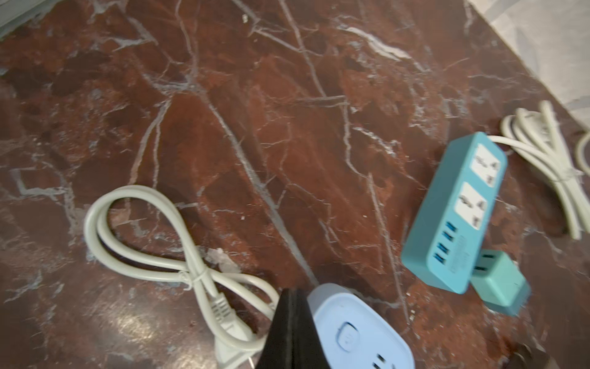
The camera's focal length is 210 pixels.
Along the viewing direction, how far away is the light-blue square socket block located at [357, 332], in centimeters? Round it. 15 centimeters
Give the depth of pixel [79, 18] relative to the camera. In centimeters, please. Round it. 17 centimeters
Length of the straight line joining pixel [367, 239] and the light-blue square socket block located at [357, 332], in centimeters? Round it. 8 centimeters
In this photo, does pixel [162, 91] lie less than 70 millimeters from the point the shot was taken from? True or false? False
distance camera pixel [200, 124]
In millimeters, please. 177 millimeters
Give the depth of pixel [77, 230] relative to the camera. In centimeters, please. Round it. 14 centimeters
